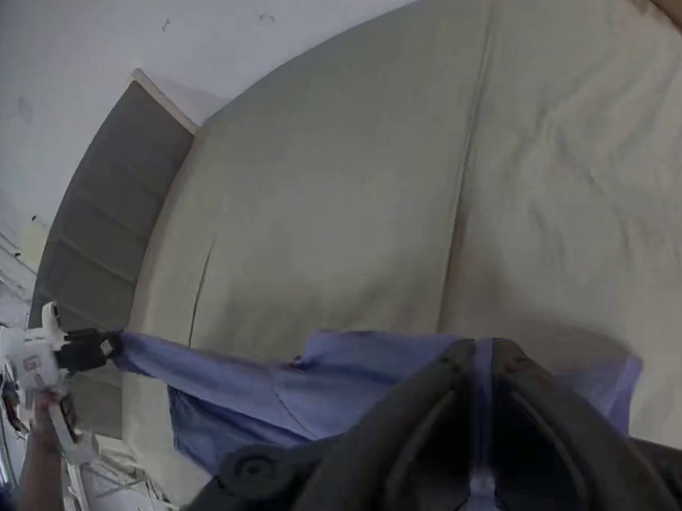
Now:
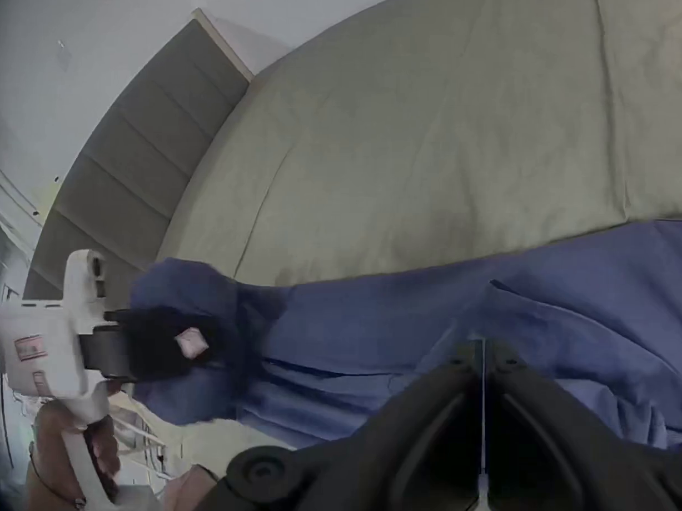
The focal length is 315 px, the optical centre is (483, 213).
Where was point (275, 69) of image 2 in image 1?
[214, 123]
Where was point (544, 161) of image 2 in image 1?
[378, 309]
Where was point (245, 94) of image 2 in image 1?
[190, 148]
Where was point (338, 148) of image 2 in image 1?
[243, 256]
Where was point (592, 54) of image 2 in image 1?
[452, 160]
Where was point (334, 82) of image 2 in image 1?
[247, 166]
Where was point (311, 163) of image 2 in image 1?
[226, 267]
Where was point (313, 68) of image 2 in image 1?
[236, 137]
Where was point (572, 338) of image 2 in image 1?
hidden
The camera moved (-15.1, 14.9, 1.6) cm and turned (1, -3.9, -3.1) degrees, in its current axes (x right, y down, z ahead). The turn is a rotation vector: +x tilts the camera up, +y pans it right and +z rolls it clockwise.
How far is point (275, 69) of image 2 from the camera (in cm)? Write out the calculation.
Same point in image 1: (214, 123)
Lens distortion: too large to triangulate
Depth ≈ 83.5 cm
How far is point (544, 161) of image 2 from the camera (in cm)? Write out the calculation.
Same point in image 1: (378, 309)
Lens distortion: too large to triangulate
Depth ≈ 29.3 cm
